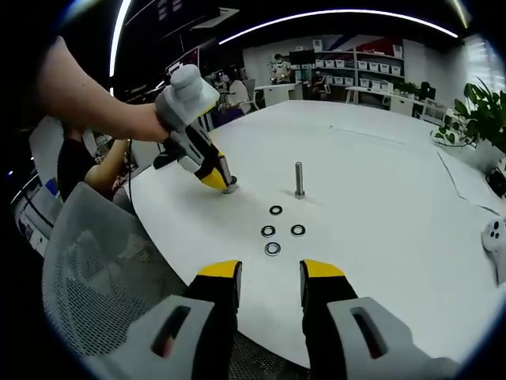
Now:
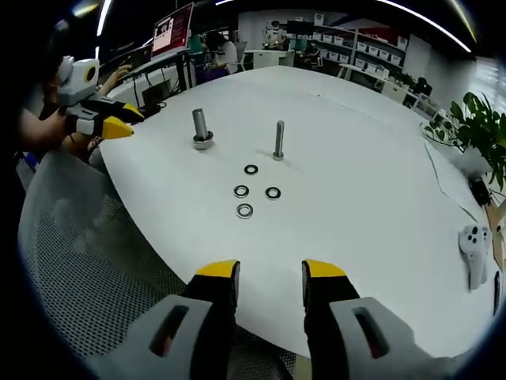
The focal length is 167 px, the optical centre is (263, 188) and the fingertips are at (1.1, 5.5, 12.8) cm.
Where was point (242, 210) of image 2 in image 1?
[270, 248]
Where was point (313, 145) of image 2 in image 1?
[332, 179]
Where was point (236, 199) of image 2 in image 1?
[263, 238]
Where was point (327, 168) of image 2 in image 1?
[347, 199]
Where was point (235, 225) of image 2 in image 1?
[264, 262]
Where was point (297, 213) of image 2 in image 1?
[322, 246]
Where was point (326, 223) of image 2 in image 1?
[350, 252]
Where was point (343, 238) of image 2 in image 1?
[367, 264]
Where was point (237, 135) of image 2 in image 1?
[259, 178]
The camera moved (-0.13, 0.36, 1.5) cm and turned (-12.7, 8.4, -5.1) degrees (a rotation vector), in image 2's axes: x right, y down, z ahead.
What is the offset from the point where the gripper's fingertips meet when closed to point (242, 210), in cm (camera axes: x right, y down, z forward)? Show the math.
Match in image 1: (270, 248)
Lens distortion: small
Corrected for the turn = (270, 248) rotated by (12.7, -8.4, 5.1) degrees = (242, 208)
Disparity in y = 208 - 210 = -2 px, too small to triangulate
Depth by eye ~ 19.1 cm
Right of the camera = (x - centre x) * depth / focal length = (242 - 263) * 19.1 / 167 = -2.4 cm
Down from the camera = (y - centre y) * depth / focal length = (210 - 188) * 19.1 / 167 = 2.5 cm
From the fingertips = (right, down, depth) - fingertips = (-2.4, 2.5, 19.1) - (1.1, 5.5, 12.8) = (-3.5, -3.0, 6.3) cm
Between the fingers? no
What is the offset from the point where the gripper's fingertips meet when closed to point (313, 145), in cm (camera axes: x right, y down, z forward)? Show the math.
Match in image 1: (332, 179)
Lens distortion: small
Corrected for the turn = (332, 179) rotated by (12.7, -8.4, 5.1) degrees = (309, 147)
Disparity in x = 309 - 313 = -4 px, too small to triangulate
Depth by eye ~ 27.9 cm
Right of the camera ~ 8.8 cm
Down from the camera ~ -7.6 cm
From the fingertips = (right, down, depth) - fingertips = (8.8, -7.6, 27.9) - (1.1, 5.5, 12.8) = (7.7, -13.1, 15.1) cm
Between the fingers? no
